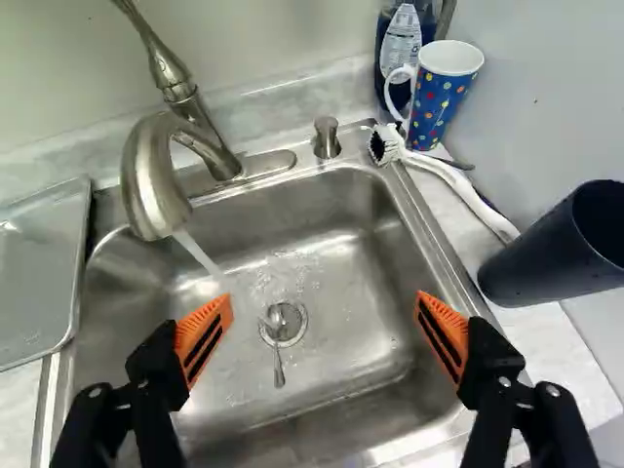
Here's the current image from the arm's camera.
With sorted(objs, key=lambda o: -o.x), would the blue spotted mug appear before or after a detection at the image's centre column?
before
If the two objects were slid sideways until they lined up along the camera's line of sight, which would block the other from view, the dark cup or the blue spotted mug?
the dark cup
If I want to set a napkin beside the dark cup on the side facing the blue spotted mug, which side of the dark cup is that in the image, left or right?
left
For a time-of-flight sensor at the lens, would the dark cup or the blue spotted mug return its echo later? Answer the blue spotted mug or the dark cup.
the blue spotted mug
A hand reaching in from which edge of the photo is less likely to knock the dark cup, left or right?
left
Scanning upward from the bottom edge of the image, which of the dark cup or the blue spotted mug do you hit first?
the dark cup
